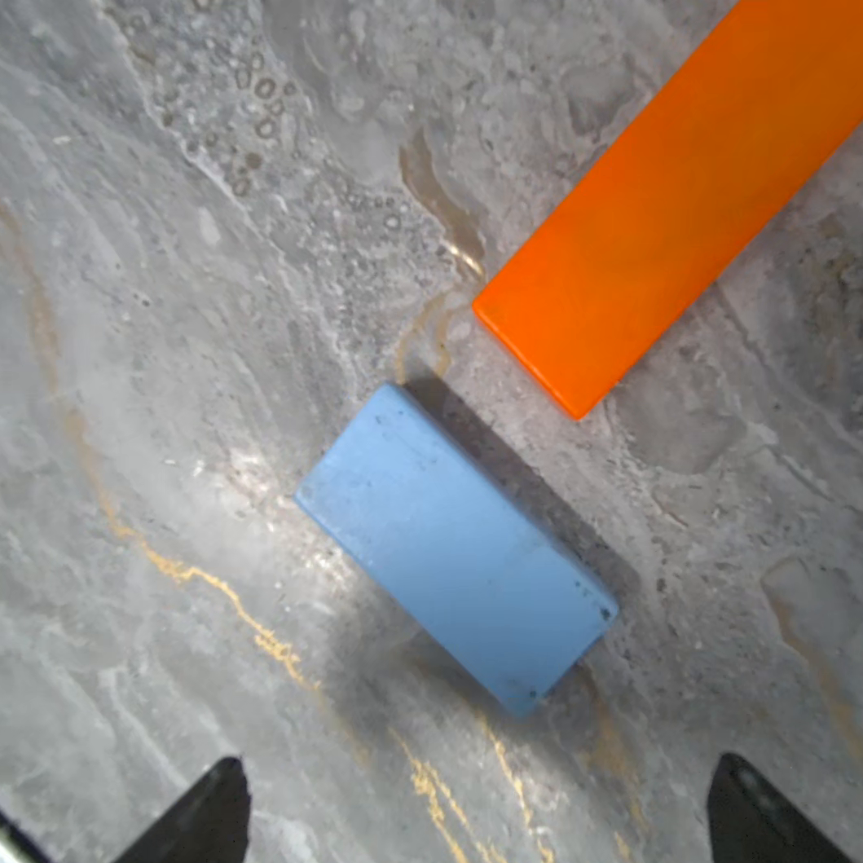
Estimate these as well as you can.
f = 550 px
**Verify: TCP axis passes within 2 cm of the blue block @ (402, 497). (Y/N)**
N

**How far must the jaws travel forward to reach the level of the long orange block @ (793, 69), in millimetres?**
About 52 mm

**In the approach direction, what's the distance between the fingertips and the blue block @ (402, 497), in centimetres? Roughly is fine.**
About 3 cm

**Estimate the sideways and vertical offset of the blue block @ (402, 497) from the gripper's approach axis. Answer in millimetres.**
17 mm to the left / 39 mm up

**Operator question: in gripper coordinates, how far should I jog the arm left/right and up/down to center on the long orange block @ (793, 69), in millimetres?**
52 mm to the right / 105 mm up

